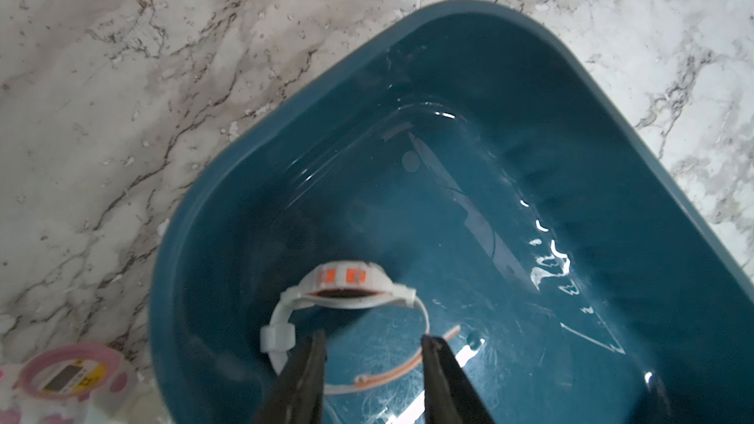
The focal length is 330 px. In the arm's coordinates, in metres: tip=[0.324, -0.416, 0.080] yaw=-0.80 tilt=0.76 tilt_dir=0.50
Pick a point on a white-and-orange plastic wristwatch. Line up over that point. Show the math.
White-and-orange plastic wristwatch: pixel (349, 287)
Spot straight below the gripper: (339, 318)
Gap right in the picture ~ 0.001 m
Gap up in the picture ~ 0.013 m
Picture right, in the arm's axes = (cos(yaw), sin(yaw)) = (cos(-0.80), sin(-0.80)) = (0.697, -0.717)
Picture up, in the arm's axes = (-sin(yaw), cos(yaw)) = (0.717, 0.697)
Move = gap right * picture right + gap up * picture up = 0.001 * (0.697, -0.717) + 0.013 * (0.717, 0.697) = (0.010, 0.008) m
Goal = tip + move = (0.324, -0.416) + (0.010, 0.008) = (0.334, -0.408) m
Distance to move = sqrt(0.010**2 + 0.008**2) = 0.013 m
Lined up to begin with (within 0.02 m)? 0.013 < 0.02, so yes
